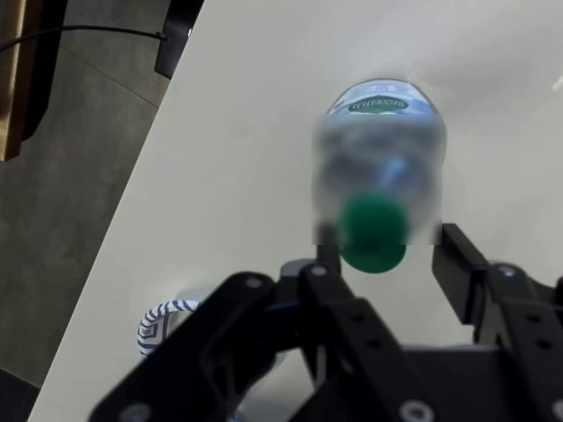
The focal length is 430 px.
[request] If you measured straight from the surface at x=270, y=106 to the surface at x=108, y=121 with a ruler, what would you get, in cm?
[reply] approximately 121.1 cm
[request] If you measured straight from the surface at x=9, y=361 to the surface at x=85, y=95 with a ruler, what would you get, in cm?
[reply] approximately 149.1 cm
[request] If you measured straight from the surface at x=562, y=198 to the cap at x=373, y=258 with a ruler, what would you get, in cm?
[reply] approximately 30.2 cm
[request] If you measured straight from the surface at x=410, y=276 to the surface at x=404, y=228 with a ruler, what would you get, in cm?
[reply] approximately 30.4 cm
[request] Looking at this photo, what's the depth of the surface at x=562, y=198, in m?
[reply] approximately 0.380 m
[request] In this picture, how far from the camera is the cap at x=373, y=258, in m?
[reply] approximately 0.175 m
